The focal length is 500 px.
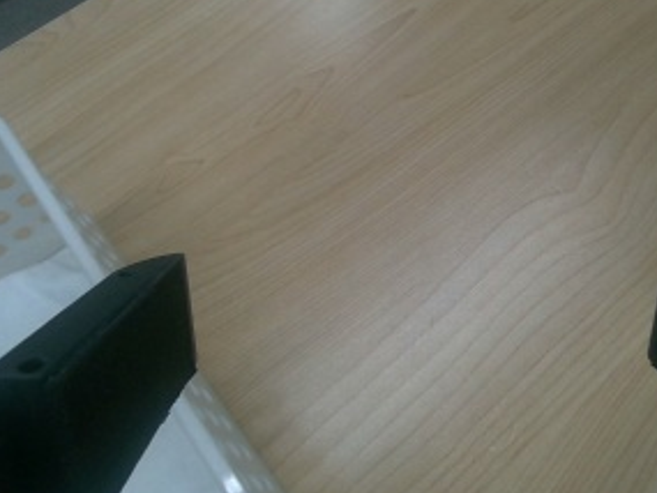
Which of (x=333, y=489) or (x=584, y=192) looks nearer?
(x=333, y=489)

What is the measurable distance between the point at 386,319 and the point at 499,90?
6.03 inches

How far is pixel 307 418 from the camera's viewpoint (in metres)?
0.228

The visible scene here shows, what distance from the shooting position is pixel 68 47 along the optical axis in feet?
1.190

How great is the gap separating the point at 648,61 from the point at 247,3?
0.863 ft

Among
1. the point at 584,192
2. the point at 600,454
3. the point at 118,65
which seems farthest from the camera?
the point at 118,65

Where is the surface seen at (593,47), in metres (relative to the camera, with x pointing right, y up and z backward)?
(0.161, 0.121, -0.289)

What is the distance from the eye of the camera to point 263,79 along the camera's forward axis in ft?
1.049

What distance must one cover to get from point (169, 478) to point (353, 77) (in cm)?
23.7

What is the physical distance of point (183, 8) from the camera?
0.362 m

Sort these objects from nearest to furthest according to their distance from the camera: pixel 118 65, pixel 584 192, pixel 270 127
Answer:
pixel 584 192 → pixel 270 127 → pixel 118 65

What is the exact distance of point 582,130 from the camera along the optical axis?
0.874 feet

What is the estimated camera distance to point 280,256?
0.265 meters

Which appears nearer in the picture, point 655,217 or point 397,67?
point 655,217

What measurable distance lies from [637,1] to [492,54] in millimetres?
102

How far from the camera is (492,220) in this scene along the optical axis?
0.253 metres

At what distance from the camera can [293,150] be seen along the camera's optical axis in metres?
0.292

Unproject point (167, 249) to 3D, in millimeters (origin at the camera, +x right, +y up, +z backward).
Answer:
(-86, -2, -278)

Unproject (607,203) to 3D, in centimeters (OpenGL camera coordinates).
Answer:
(14.4, 2.2, -24.6)

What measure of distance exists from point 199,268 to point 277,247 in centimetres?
4.3

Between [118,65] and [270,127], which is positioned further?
[118,65]

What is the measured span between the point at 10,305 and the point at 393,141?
20.8cm

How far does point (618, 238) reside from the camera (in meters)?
0.237
